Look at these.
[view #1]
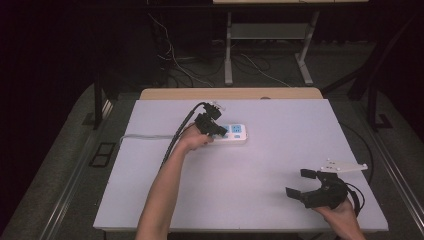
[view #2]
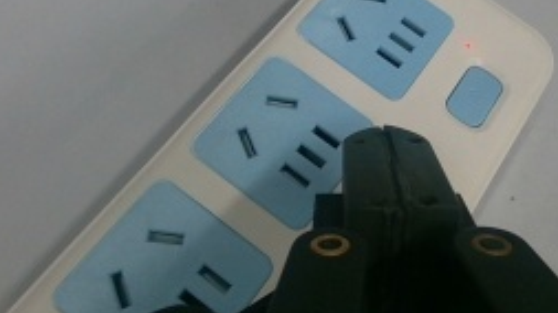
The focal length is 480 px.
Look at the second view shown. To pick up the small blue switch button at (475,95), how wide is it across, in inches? Around 0.5 inches.
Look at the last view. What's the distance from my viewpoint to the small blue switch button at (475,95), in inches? Around 5.2 inches.
